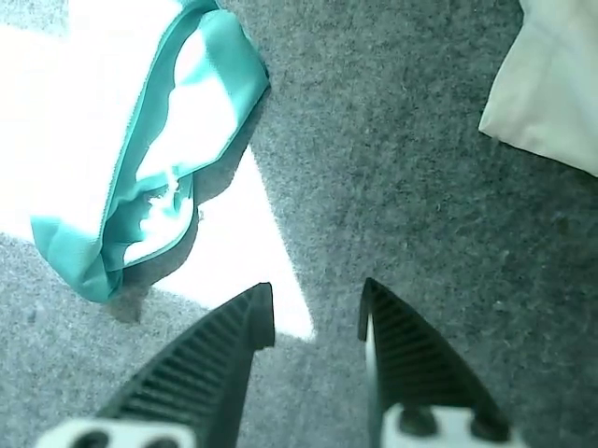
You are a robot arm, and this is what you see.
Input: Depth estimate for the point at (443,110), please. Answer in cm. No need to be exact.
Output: Looks like 24 centimeters.
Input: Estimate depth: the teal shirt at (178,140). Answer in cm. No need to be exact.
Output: About 23 centimeters.
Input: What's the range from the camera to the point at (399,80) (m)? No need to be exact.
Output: Somewhere near 0.24 meters.
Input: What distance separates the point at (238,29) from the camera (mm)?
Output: About 232 millimeters from the camera.
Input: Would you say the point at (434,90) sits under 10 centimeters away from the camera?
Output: No
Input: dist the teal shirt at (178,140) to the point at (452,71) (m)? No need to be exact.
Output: I get 0.16 meters.
